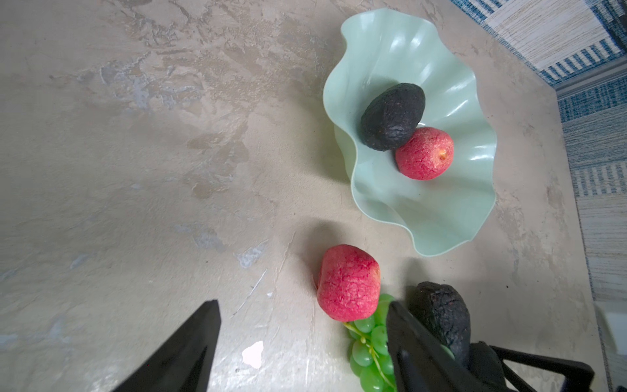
**Question:** Answer false or true: in the wrist camera view, the gripper is to the left of the red apple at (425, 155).
**Answer:** true

**Question:** Suppose the image is cut in two down the middle and only the right piece is saved. Is the red apple in the saved piece?
**Answer:** yes

**Question:** If the gripper sweeps from the far left of the camera view to the far right, does it pass the dark bumpy avocado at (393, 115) before or after passing its current position?
**Answer:** after

